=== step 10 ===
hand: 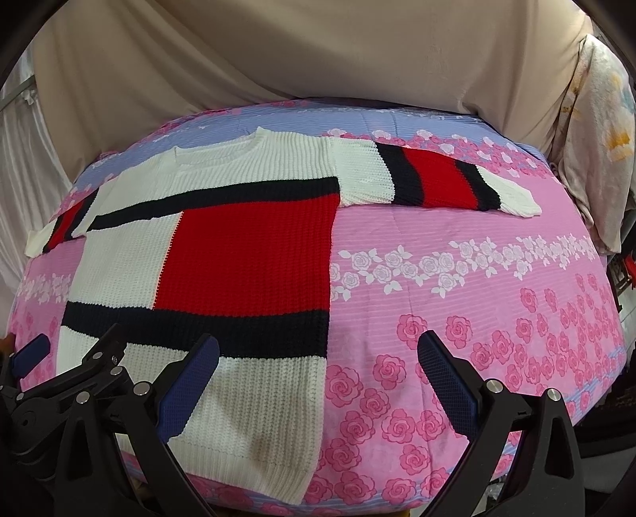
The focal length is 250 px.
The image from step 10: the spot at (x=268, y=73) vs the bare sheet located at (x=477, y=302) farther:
The spot at (x=268, y=73).
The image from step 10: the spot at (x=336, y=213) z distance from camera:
32 cm.
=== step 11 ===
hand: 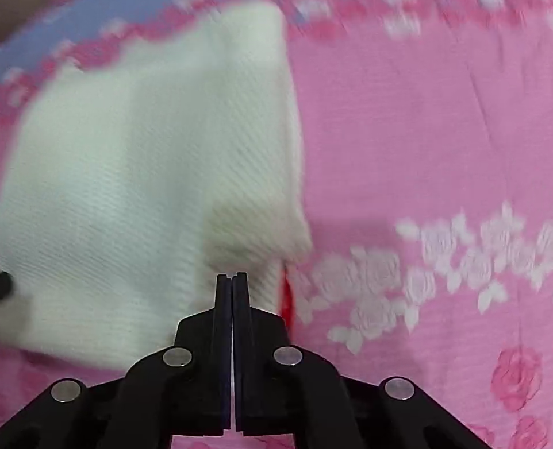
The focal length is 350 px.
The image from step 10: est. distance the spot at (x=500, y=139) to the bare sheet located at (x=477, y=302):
51 cm.
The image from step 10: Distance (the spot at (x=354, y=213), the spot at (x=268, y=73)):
46 cm.
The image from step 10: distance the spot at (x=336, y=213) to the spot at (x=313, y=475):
30 cm.
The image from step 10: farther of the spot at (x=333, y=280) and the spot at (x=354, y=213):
The spot at (x=354, y=213).
